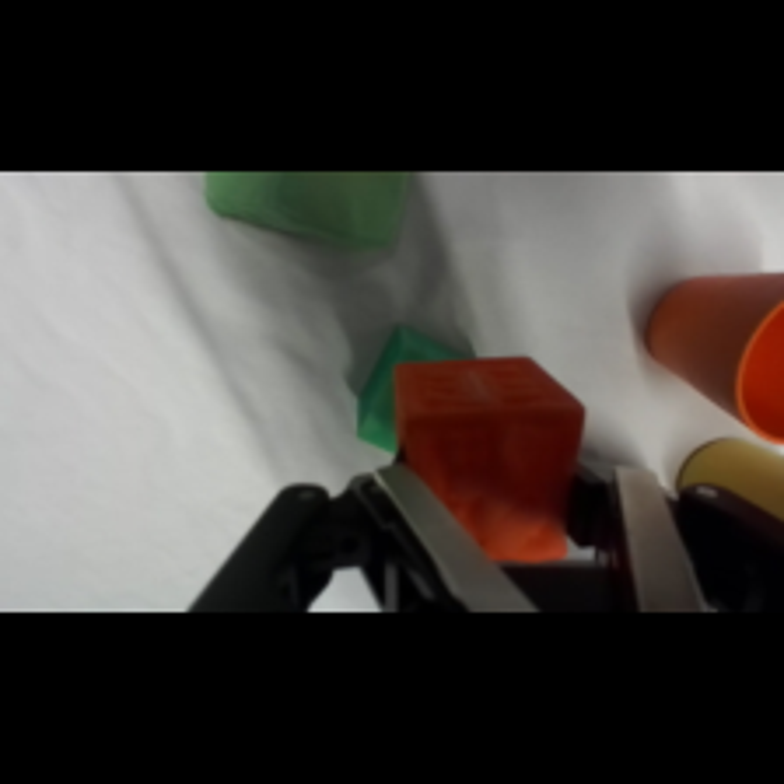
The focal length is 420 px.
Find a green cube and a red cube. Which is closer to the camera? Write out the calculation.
Green cube: pixel (344, 208), depth ~ 19.8 cm
Red cube: pixel (495, 442), depth ~ 12.0 cm
Depths: 12.0 < 19.8
Closer: red cube
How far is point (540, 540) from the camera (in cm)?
13.2
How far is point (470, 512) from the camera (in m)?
0.13
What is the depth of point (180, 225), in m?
0.22
